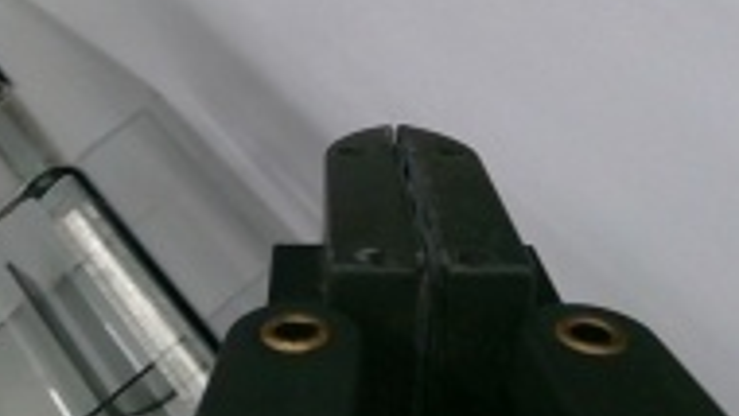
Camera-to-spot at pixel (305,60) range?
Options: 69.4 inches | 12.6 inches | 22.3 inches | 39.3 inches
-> 12.6 inches
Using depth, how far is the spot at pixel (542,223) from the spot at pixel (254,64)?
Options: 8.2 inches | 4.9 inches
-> 4.9 inches
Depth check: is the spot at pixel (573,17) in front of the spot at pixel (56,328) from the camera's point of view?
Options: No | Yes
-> No
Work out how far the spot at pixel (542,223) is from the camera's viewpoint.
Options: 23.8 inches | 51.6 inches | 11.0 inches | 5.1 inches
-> 11.0 inches
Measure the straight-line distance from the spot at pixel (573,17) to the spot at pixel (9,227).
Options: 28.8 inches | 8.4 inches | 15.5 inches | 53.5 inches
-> 8.4 inches
